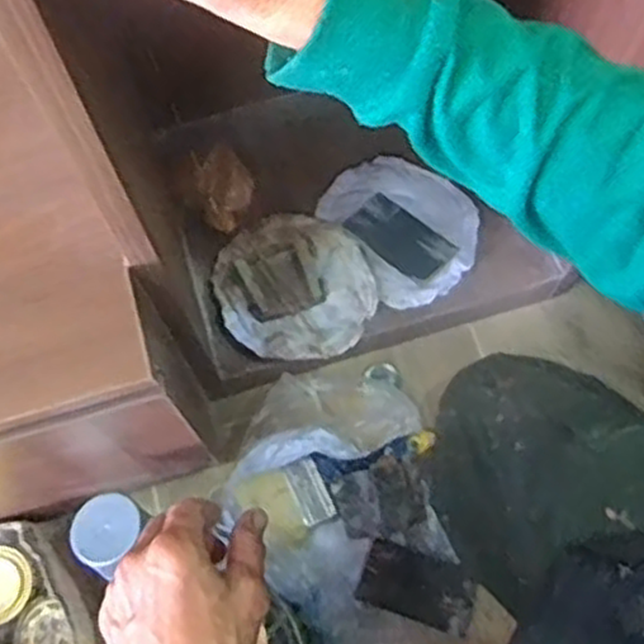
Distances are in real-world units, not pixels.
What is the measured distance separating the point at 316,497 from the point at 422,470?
4.79 inches

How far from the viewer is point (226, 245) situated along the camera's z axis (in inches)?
38.56

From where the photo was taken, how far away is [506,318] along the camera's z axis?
1.027 meters

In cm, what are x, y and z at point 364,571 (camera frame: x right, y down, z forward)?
(4.5, 26.7, 89.9)

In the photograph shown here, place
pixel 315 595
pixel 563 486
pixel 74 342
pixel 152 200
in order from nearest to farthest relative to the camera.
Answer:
1. pixel 74 342
2. pixel 563 486
3. pixel 315 595
4. pixel 152 200

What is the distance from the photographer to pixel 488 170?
0.350 m

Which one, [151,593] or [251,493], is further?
[251,493]

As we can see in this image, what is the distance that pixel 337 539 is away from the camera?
35.96 inches

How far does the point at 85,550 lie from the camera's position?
2.424 feet

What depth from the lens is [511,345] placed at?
3.359 ft

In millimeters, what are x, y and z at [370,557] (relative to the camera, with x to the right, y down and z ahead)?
(52, 253, 902)

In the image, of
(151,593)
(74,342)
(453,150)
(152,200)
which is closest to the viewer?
(453,150)

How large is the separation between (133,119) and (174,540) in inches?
24.11

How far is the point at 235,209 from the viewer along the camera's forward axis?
976mm

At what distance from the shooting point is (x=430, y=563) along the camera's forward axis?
902mm

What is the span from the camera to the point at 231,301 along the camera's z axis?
94.1cm

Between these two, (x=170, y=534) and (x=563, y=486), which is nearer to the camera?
(x=170, y=534)

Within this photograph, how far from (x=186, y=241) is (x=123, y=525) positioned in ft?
1.170

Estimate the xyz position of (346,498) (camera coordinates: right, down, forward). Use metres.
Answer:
(0.026, 0.190, 0.899)

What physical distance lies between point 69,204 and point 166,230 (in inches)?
13.64

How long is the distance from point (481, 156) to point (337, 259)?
0.603 metres

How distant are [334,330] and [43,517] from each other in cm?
36.9
